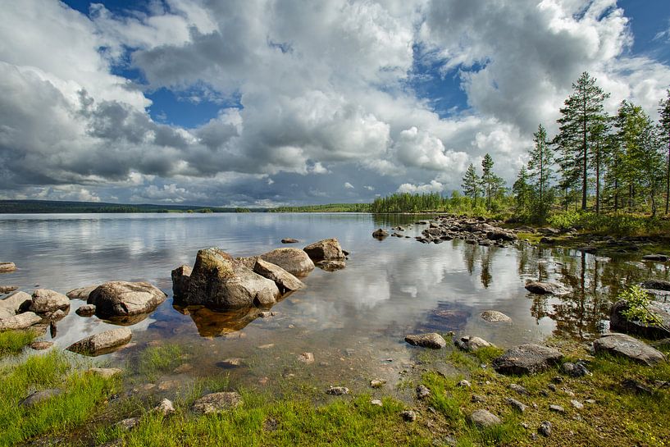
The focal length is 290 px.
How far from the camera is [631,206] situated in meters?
51.3

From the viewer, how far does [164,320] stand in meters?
15.0

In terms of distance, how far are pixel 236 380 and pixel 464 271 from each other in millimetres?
22395

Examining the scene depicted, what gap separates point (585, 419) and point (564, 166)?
222 ft

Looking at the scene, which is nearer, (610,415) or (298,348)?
(610,415)

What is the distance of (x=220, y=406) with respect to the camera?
7512 mm

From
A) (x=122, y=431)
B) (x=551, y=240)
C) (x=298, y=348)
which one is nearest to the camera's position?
(x=122, y=431)

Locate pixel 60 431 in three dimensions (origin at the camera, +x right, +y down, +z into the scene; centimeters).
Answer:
(-620, 470, 661)

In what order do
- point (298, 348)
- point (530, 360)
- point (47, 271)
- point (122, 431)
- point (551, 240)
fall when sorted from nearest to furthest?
point (122, 431) → point (530, 360) → point (298, 348) → point (47, 271) → point (551, 240)

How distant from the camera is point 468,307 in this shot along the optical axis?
15992 mm

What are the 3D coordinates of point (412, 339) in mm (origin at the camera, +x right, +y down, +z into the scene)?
(3052, 4562, 11477)

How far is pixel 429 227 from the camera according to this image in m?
78.9

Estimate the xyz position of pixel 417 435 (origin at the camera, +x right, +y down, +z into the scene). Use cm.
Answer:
(176, 455, 630)

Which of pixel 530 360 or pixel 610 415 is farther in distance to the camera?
pixel 530 360

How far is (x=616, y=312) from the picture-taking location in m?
12.1

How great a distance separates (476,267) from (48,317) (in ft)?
100

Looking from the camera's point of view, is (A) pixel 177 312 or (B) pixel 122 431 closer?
(B) pixel 122 431

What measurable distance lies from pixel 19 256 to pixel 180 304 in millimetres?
36079

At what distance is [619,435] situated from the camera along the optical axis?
5875 millimetres

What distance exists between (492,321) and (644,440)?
8.17 meters

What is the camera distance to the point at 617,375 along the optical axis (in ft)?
26.5

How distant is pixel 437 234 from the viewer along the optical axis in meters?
59.5

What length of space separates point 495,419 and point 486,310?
9.91 metres
